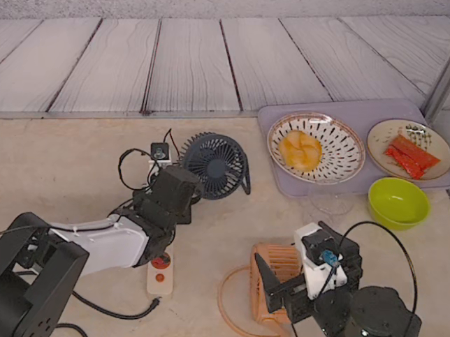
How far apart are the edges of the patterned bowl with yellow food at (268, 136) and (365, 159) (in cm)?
20.4
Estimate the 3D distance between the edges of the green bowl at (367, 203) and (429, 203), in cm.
12.4
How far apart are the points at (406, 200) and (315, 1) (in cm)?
43.4
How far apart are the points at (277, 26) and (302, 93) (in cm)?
21.0
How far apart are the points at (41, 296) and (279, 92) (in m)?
0.86
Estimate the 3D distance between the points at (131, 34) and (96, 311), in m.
0.56
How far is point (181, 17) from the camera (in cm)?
107.6
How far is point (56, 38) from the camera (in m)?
1.11
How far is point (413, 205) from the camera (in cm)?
103.1
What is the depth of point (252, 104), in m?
1.25
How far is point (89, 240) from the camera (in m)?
0.61
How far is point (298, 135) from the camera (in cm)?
114.3
